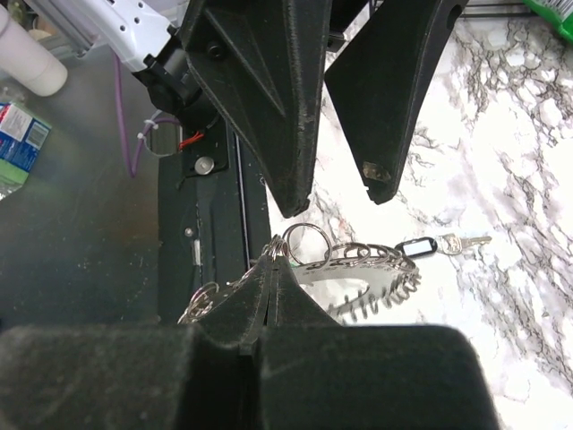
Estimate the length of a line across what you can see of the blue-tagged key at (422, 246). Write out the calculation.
Actual size ≈ 4.0 cm
Opposite edges: (402, 251), (437, 243)
Size in pixels = √((437 − 402)² + (251 − 243)²) = 36 px
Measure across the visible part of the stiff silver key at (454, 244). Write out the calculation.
Actual size ≈ 5.1 cm
Opposite edges: (438, 244), (485, 244)
Size in pixels = 485 − 438 = 47 px
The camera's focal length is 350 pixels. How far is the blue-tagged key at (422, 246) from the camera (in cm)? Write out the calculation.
Distance from the camera = focal length × actual size ÷ size in pixels = 350 × 4.0 ÷ 36 = 38.9 cm
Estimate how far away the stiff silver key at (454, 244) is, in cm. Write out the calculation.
Distance from the camera = focal length × actual size ÷ size in pixels = 350 × 5.1 ÷ 47 = 38.0 cm
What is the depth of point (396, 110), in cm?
14.7
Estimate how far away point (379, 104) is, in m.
0.154
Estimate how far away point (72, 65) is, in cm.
68.3
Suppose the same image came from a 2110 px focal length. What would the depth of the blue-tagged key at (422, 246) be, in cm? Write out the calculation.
Distance from the camera = focal length × actual size ÷ size in pixels = 2110 × 4.0 ÷ 36 = 234.4 cm
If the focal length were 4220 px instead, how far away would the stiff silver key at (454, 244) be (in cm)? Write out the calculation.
Distance from the camera = focal length × actual size ÷ size in pixels = 4220 × 5.1 ÷ 47 = 457.9 cm
